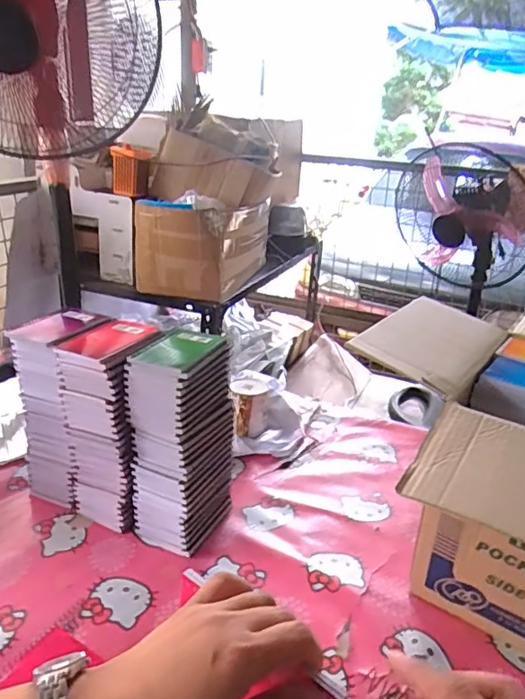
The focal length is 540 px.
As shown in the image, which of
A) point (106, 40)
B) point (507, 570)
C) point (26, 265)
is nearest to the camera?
point (507, 570)

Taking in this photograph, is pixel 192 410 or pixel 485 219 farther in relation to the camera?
pixel 485 219

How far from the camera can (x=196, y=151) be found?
129.7 cm

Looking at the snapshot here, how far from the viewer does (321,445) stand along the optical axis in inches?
41.05

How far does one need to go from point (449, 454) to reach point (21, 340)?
57.2 centimetres

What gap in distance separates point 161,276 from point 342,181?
0.95m

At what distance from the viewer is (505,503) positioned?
1.621ft

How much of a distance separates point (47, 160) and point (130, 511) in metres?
0.60

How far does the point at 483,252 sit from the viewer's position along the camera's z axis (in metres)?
1.59

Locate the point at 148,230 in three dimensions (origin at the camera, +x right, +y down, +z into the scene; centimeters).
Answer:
(-26.1, -27.3, 124.5)

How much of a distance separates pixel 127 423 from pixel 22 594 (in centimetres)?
25.0

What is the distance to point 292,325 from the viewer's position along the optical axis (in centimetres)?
191.1

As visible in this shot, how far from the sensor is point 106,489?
0.79m

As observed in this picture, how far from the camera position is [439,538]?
67.2 cm

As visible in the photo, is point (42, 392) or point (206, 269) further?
point (206, 269)

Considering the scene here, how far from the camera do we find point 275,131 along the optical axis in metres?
1.74

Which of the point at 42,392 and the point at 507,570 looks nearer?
the point at 507,570

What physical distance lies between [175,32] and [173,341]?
179.4 centimetres

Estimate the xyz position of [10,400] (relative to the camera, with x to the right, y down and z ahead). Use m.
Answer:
(-0.525, 0.106, 1.129)

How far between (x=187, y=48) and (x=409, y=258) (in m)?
1.15

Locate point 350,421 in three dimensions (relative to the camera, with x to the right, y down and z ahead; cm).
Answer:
(18.0, 14.9, 111.6)

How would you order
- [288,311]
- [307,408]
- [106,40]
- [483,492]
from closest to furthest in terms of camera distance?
[483,492] → [307,408] → [288,311] → [106,40]

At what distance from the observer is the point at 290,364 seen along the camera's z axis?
1.86 metres
